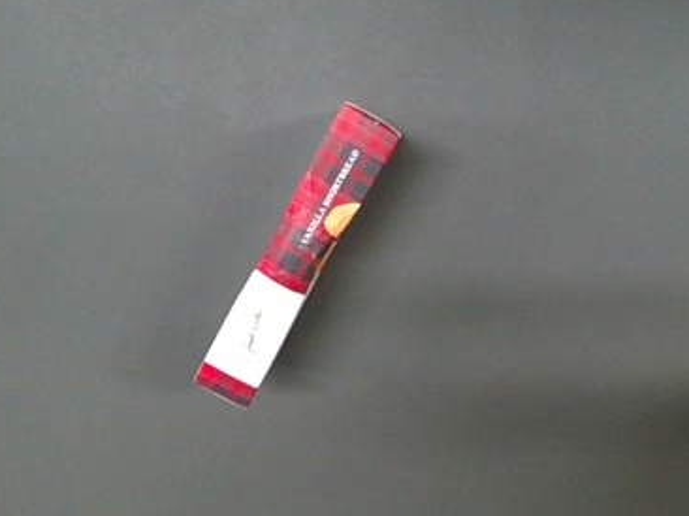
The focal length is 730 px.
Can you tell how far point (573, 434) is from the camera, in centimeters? 58.5
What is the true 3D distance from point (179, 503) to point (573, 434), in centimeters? 33.1
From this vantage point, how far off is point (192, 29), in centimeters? 53.4
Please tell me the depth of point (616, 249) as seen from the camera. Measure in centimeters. 55.7
